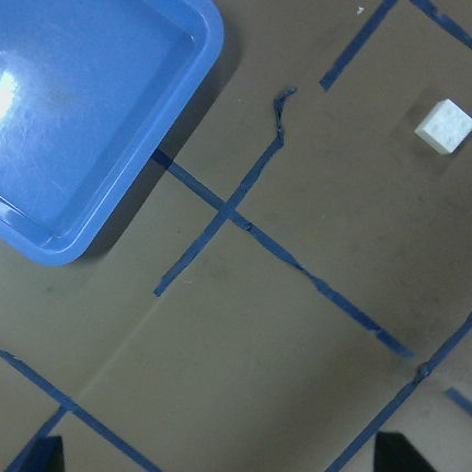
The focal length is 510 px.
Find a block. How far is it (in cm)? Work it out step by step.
Pixel: (445, 128)
Endpoints: (429, 113), (461, 140)
Apparent size = √((461 - 429)² + (140 - 113)²) = 42 px
Actual size ≈ 3.5 cm
Distance = focal length × actual size / apparent size = 510 × 3.5 / 42 = 42.5 cm
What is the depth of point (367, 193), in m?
0.453
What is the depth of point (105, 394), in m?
0.488
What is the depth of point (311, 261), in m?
0.463
